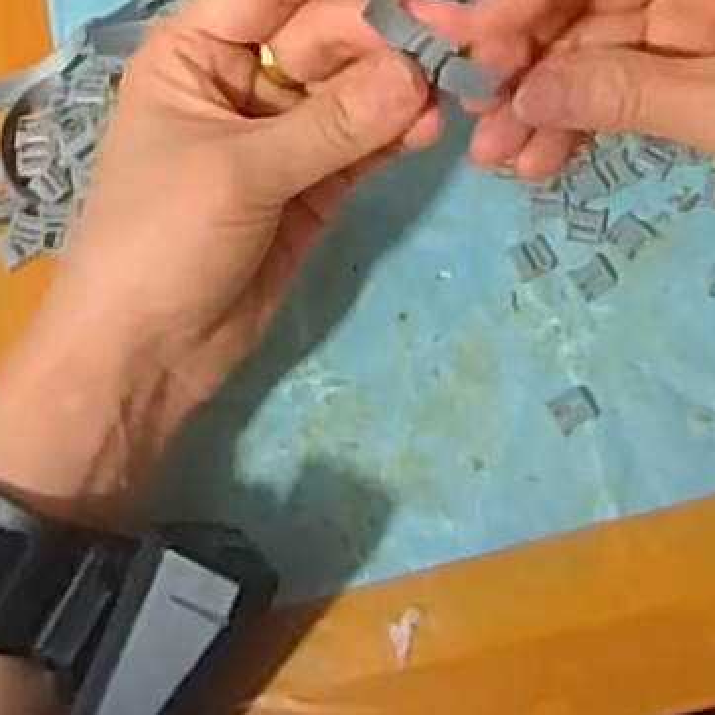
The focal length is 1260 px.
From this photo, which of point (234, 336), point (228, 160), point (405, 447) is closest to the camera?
point (228, 160)

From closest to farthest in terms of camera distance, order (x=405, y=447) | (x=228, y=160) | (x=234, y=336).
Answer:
(x=228, y=160), (x=234, y=336), (x=405, y=447)

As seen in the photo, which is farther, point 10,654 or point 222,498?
point 222,498

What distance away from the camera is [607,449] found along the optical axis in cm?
38.5

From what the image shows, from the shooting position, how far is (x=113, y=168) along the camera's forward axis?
13.15 inches

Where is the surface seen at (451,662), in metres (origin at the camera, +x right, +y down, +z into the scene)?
(0.028, 0.088, 0.378)

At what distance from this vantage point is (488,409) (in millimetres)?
392

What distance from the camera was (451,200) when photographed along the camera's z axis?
408 millimetres

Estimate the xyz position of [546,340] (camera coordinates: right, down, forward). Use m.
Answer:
(0.060, -0.005, 0.395)

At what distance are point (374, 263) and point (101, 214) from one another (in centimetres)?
10.4

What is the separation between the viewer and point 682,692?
362 millimetres

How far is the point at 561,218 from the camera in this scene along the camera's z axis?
40.1 centimetres

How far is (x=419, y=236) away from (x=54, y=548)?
14.7cm

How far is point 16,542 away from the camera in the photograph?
0.336 meters

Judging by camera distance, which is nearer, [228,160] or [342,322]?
[228,160]

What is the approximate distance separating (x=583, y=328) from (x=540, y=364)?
0.059ft

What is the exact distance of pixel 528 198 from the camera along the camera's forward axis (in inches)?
15.86

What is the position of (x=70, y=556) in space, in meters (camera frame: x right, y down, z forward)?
(-0.073, 0.050, 0.341)

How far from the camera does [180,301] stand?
0.329 metres

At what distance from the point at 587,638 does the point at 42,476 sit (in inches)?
6.23

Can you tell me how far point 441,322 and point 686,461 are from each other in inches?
3.43

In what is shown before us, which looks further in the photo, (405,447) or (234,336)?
(405,447)

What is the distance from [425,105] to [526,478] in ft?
0.424
